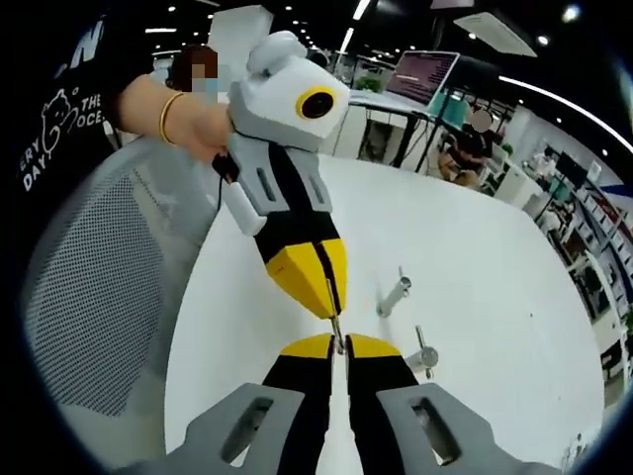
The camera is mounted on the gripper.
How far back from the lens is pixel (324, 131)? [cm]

About 14.8 cm

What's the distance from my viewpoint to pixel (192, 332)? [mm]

About 172 mm

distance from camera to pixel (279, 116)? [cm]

About 11.6 cm

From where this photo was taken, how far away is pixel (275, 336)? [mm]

About 193 mm

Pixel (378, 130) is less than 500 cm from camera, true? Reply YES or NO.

YES

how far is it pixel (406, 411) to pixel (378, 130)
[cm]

About 234.2 cm

